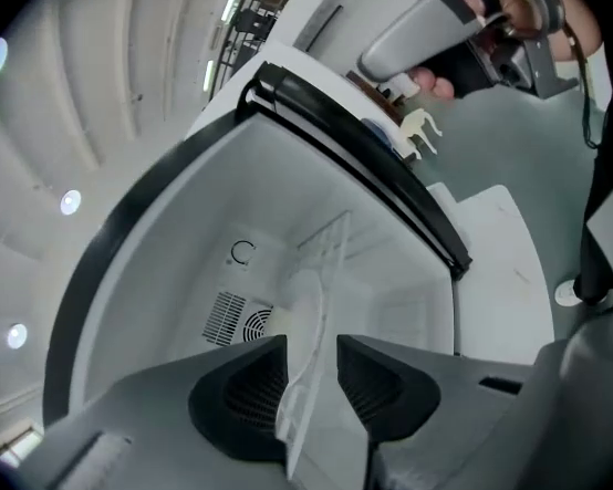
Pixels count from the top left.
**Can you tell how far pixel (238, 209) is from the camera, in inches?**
Roughly 10.2 in from the viewpoint.

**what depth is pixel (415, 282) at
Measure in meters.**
The depth is 0.314 m.

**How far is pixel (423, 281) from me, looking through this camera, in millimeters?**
About 301 mm.

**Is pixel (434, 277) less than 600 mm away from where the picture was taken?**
yes

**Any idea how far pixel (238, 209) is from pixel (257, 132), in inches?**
The distance is about 5.4 in.

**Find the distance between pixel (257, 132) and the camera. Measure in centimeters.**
It's 14.6 cm away.

